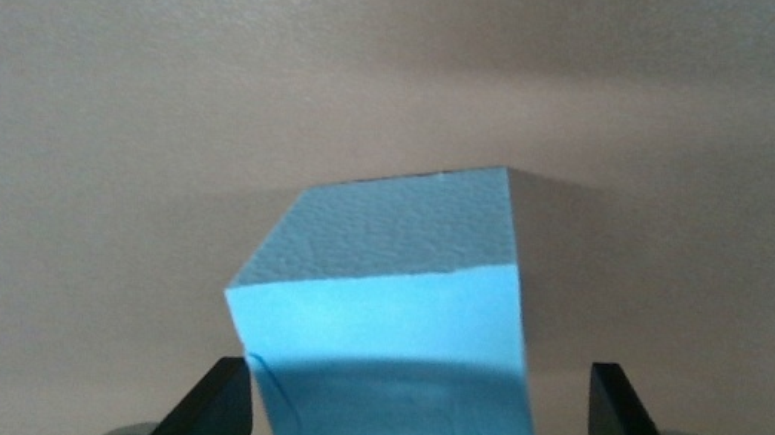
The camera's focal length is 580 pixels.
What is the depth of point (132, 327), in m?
0.172
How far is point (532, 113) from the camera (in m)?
0.147
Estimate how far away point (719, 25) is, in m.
0.139
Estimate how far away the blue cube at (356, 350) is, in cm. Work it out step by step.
True size ~ 5.3 cm
Edges: (250, 363), (521, 331)
Size in pixels = sqrt((521 - 250)**2 + (363 - 331)**2) = 273 px
Depth = focal length * true size / size in pixels = 580 * 5.3 / 273 = 11.3 cm
